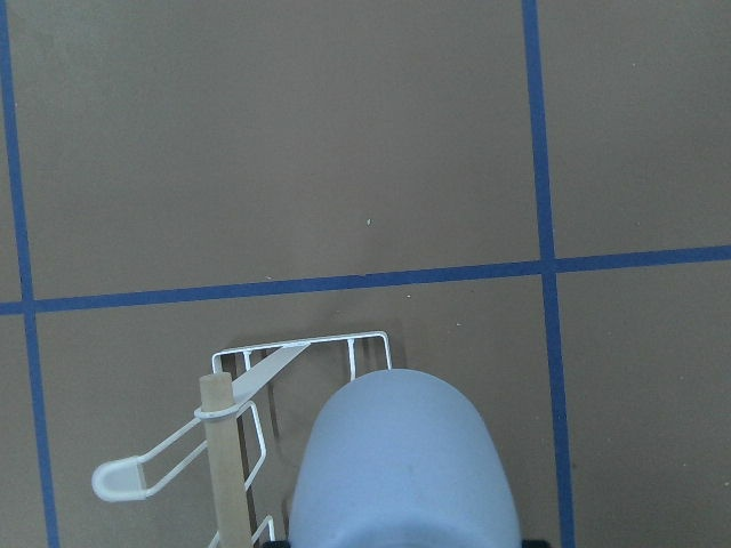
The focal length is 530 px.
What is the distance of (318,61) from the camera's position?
390mm

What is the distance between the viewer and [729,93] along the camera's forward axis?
360 mm

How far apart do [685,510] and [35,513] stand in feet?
1.638

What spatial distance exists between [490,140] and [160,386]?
31.1 cm

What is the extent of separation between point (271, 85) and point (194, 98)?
0.197ft

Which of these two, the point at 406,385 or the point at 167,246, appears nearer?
the point at 406,385

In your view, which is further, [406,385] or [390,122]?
[390,122]

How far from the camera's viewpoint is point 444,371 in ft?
1.274

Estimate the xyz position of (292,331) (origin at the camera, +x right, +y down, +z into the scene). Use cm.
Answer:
(-5.5, 4.2, 40.0)

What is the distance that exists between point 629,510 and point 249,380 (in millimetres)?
292

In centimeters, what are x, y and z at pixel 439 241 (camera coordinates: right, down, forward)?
(5.3, -2.5, 38.5)

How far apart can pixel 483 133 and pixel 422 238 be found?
86 mm

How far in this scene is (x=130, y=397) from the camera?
416 mm

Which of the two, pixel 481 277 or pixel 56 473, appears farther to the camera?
pixel 56 473

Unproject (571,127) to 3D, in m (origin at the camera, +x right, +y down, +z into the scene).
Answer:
(0.145, -0.105, 0.372)

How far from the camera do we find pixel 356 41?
0.386m

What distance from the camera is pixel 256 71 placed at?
39.5 centimetres

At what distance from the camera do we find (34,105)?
415 millimetres

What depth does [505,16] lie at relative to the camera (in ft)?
1.227

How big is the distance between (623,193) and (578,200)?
3.0cm

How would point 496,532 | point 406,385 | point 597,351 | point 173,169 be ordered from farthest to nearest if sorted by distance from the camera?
point 173,169, point 597,351, point 406,385, point 496,532

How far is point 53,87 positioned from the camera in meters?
0.413

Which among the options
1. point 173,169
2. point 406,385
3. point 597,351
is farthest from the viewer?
point 173,169
